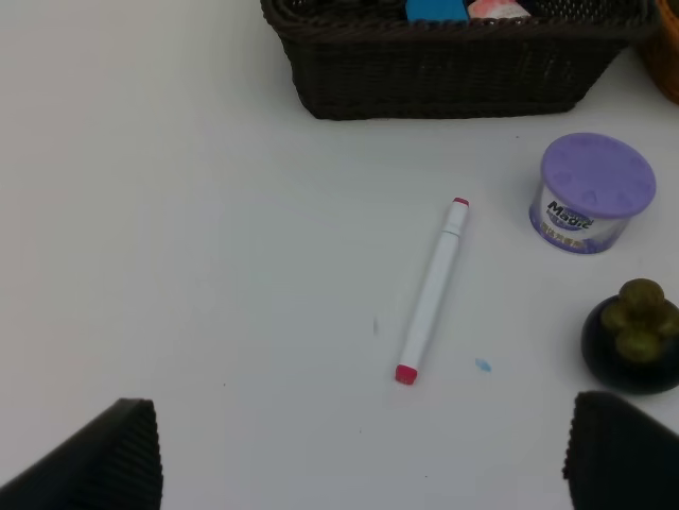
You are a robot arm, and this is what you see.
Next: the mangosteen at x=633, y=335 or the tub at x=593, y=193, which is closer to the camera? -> The mangosteen
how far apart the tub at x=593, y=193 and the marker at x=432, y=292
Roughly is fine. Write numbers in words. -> One hundred twenty-nine millimetres
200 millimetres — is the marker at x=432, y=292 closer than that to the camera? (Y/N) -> N
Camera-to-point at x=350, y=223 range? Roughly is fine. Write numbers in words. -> Four hundred eighty-nine millimetres
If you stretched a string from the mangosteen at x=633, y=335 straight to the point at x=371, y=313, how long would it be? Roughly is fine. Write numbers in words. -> One hundred sixty-two millimetres
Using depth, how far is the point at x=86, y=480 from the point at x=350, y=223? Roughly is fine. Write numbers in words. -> Four hundred three millimetres
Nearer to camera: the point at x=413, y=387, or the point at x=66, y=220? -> The point at x=413, y=387
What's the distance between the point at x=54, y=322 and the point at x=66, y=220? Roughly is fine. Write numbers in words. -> Eighty-eight millimetres
